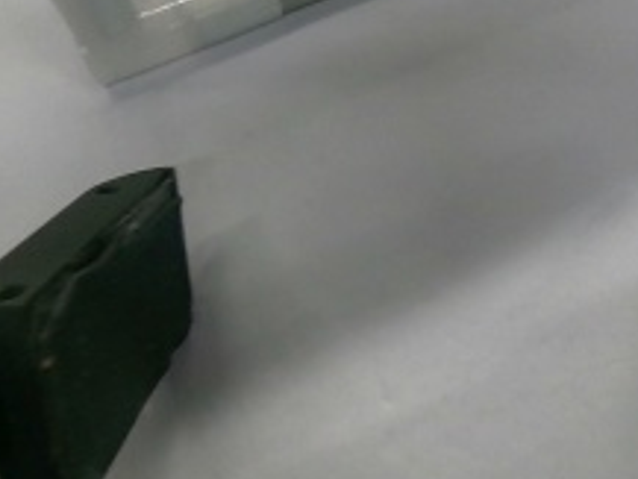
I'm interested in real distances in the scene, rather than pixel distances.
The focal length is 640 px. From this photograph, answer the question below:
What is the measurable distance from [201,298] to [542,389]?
0.184 ft

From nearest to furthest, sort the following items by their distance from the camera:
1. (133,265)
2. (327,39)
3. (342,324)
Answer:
(133,265)
(342,324)
(327,39)

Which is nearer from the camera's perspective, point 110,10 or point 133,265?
point 133,265

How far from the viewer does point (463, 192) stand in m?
0.109

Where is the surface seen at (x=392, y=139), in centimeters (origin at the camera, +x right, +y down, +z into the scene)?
(1.3, -1.8, 11.4)

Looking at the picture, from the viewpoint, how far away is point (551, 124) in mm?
111

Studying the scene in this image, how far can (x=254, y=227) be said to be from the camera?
111 mm

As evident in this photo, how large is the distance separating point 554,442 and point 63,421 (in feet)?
0.216

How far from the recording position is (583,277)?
10.1cm

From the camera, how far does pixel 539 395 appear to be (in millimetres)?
95

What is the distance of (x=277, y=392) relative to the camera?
10.0 cm

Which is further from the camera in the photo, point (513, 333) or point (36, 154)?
point (36, 154)

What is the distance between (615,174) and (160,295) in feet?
0.254

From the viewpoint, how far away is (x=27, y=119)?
12.4 centimetres

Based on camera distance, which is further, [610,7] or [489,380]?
[610,7]

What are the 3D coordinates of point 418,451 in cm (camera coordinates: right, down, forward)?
(1.5, 3.1, 9.5)

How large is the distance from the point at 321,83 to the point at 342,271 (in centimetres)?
3.7

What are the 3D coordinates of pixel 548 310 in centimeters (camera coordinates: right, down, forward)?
(3.7, 1.1, 10.0)

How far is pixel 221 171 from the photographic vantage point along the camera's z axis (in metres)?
0.115

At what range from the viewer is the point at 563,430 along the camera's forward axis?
93 mm

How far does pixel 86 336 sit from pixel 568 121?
86 mm

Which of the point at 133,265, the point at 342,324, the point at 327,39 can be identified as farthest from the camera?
the point at 327,39

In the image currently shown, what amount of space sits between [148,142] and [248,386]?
48 mm
